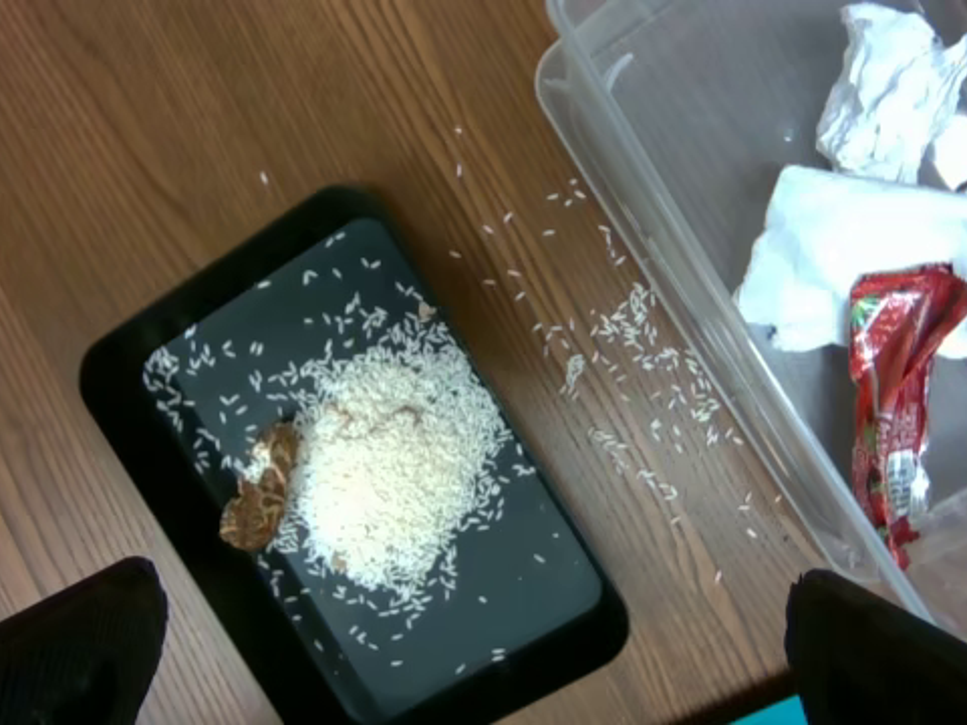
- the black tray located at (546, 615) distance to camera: 36.0 cm
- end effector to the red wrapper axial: 20.7 cm
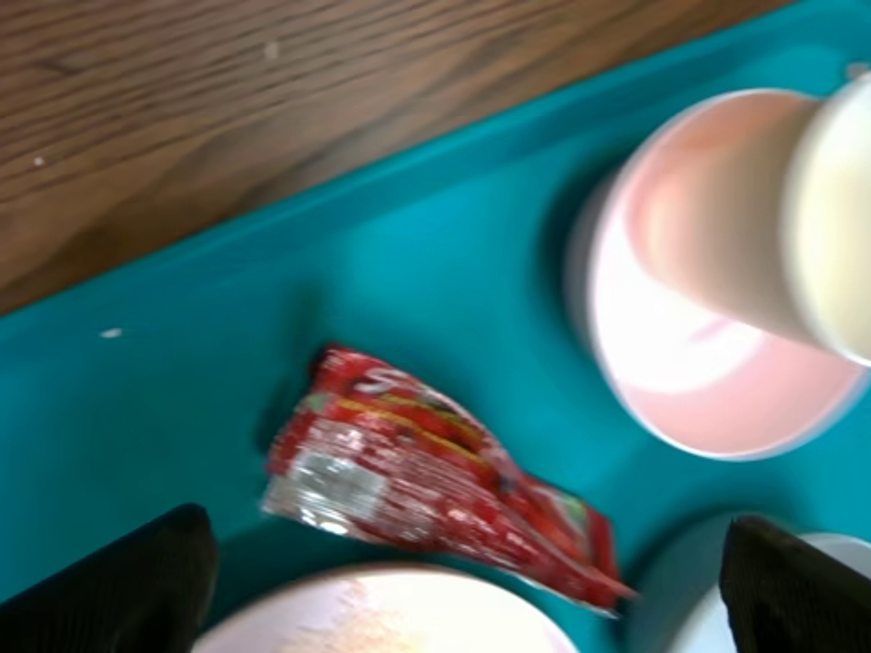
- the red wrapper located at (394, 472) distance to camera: 19.9 cm
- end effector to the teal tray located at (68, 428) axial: 8.6 cm
